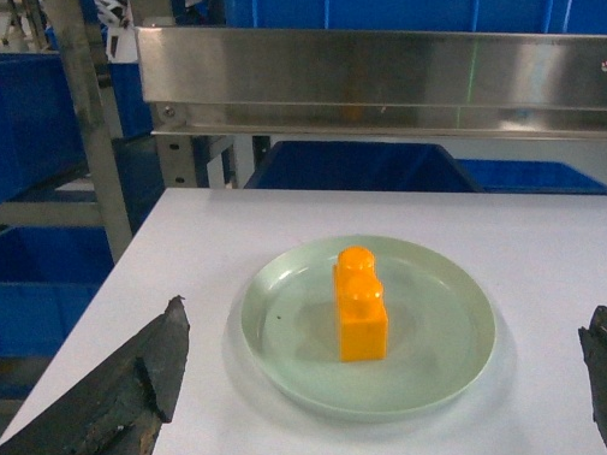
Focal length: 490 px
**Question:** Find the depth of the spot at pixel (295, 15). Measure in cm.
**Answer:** 43.6 cm

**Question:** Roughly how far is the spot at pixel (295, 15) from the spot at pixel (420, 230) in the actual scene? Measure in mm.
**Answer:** 230 mm

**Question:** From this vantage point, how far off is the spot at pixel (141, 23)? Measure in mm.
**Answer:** 565 mm

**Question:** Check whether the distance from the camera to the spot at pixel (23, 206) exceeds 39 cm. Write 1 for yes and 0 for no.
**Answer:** 1

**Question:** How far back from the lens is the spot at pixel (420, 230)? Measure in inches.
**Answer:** 18.4 in

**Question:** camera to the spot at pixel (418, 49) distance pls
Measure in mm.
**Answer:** 430 mm

